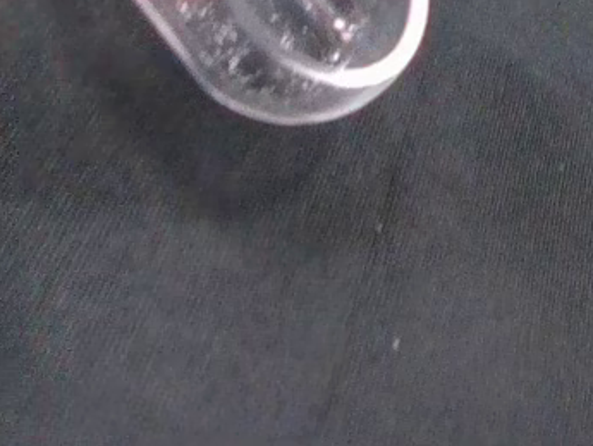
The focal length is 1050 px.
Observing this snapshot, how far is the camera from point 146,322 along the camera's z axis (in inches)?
4.77

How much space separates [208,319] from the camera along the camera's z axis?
124 millimetres

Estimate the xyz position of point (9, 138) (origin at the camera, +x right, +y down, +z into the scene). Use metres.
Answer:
(-0.034, -0.010, 0.128)

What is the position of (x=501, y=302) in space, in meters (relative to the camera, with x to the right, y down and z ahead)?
(0.028, 0.011, 0.141)

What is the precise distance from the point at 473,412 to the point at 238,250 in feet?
0.118

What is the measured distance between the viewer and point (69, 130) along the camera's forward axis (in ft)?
0.433

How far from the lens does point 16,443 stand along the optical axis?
0.109m

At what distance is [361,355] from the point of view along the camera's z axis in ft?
0.422

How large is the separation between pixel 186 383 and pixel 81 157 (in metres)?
0.031

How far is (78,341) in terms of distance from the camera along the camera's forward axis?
0.117m

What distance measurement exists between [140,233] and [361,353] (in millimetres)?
31

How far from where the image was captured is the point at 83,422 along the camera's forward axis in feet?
0.368

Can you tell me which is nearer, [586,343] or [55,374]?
[55,374]

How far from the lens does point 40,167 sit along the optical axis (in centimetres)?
12.7

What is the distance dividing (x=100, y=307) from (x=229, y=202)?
0.023m

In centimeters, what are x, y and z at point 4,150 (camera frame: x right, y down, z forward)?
(-3.4, -0.8, 12.7)

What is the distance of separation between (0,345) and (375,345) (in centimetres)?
4.5

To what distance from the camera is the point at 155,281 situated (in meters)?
0.124

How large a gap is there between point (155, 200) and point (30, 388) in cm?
2.9
